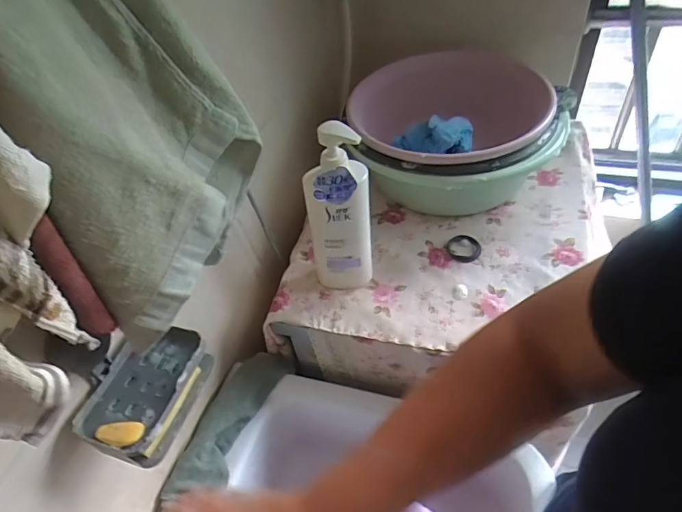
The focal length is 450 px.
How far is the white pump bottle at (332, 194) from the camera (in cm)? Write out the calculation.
Opposite edges: (332, 120), (340, 289)
Physical span ≈ 23.8 cm
Apparent span = √((340 − 332)² + (289 − 120)²) = 169 px
Distance from the camera = focal length × physical span / apparent span = 450 × 23.8 / 169 = 63.4 cm
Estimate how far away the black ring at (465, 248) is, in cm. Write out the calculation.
Opposite edges: (445, 248), (481, 248)
Physical span ≈ 5.9 cm
Apparent span = 481 − 445 = 36 px
Distance from the camera = focal length × physical span / apparent span = 450 × 5.9 / 36 = 73.8 cm
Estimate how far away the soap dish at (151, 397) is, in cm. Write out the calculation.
Opposite edges: (192, 330), (108, 455)
Physical span ≈ 15.9 cm
Apparent span = √((192 − 108)² + (455 − 330)²) = 151 px
Distance from the camera = focal length × physical span / apparent span = 450 × 15.9 / 151 = 47.4 cm
